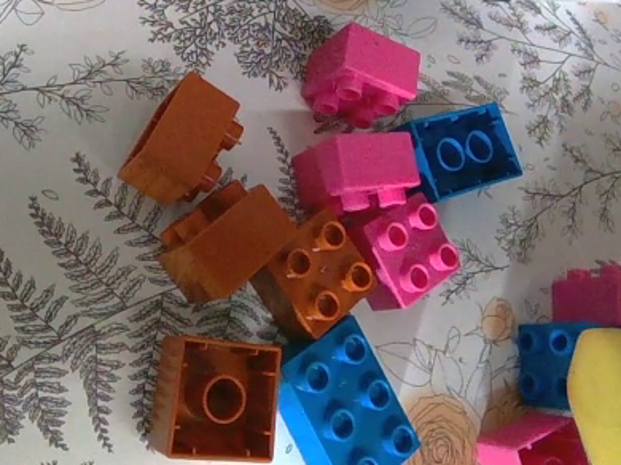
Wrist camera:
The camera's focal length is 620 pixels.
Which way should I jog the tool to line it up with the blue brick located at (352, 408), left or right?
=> right
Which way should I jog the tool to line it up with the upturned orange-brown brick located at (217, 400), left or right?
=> left
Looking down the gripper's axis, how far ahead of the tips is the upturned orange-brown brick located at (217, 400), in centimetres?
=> 5.8
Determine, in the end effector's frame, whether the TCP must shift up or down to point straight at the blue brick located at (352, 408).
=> down
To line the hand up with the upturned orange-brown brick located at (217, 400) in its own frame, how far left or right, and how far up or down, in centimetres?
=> left: 1.1 and down: 7.3
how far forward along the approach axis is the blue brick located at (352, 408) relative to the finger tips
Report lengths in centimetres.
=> 6.8
